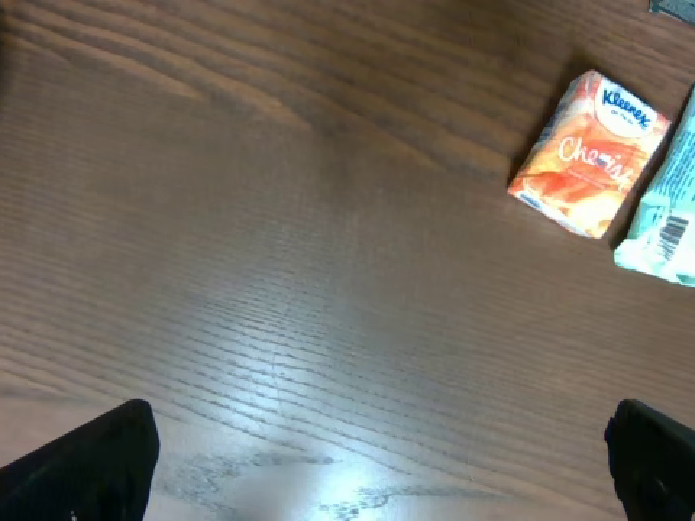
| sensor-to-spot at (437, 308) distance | 273 millimeters |
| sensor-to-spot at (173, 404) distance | 280 millimeters |
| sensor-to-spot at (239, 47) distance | 261 millimeters |
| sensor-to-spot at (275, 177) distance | 267 millimeters |
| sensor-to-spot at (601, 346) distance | 274 millimeters |
